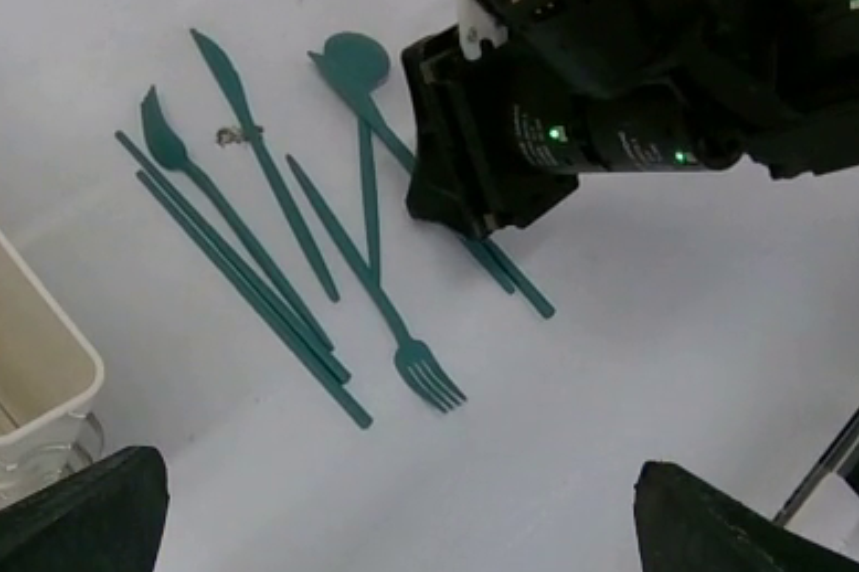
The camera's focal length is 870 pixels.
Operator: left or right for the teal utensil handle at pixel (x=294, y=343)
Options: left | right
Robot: left
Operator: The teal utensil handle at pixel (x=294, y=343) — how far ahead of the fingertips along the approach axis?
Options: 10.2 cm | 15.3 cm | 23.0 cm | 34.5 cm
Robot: 23.0 cm
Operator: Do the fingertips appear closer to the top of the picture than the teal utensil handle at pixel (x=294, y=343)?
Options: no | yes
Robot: no
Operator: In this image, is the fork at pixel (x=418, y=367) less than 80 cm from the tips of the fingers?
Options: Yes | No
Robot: Yes
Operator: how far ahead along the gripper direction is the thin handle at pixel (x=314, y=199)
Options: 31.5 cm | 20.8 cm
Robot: 31.5 cm
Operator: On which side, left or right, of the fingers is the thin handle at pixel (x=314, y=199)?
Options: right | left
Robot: left
